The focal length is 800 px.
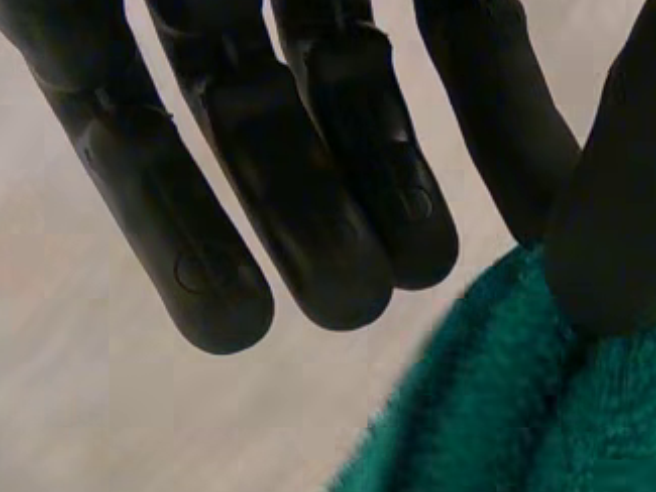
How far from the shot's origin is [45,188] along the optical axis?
566 mm

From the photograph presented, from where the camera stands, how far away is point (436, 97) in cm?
59.2

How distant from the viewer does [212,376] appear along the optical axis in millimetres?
554

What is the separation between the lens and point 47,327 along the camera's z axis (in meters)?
0.554

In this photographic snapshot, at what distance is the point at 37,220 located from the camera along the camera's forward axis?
56.3cm

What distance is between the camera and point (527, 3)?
1.992 ft

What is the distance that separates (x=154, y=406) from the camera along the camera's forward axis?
0.550 metres

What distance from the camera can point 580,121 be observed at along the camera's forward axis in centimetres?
59.8

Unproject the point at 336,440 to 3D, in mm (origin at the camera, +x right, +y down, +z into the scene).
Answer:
(6, 137, 553)

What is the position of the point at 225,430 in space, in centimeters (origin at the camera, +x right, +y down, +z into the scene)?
(-7.0, 12.8, 55.0)

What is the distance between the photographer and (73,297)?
1.828 feet

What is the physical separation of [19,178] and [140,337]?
13.2cm

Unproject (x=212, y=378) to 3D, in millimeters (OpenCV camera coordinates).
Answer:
(-78, 92, 554)
